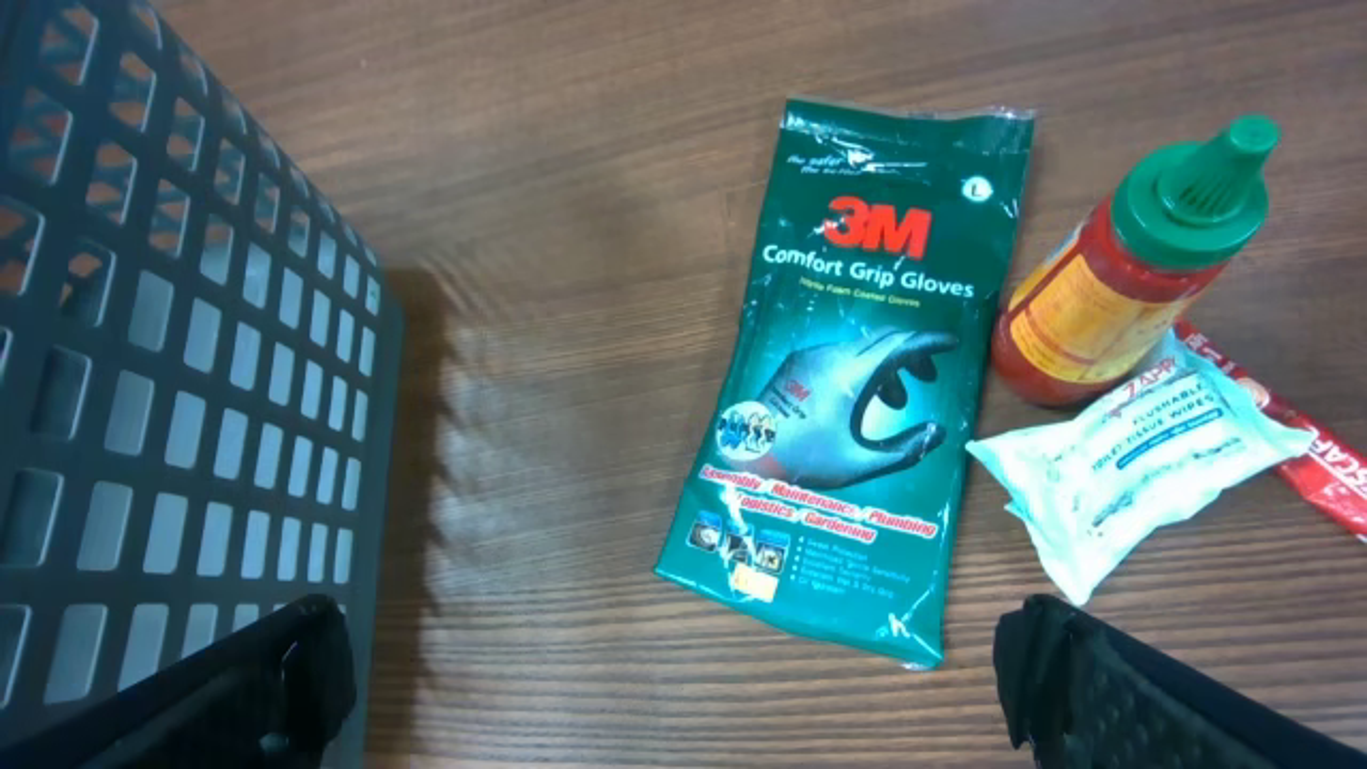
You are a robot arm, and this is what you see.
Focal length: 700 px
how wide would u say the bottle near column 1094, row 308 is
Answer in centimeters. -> around 4.6 cm
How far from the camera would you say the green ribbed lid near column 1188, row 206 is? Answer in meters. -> around 0.212 m
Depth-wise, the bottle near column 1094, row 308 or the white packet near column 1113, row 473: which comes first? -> the bottle
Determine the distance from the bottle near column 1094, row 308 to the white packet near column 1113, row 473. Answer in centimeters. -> around 8.8 cm
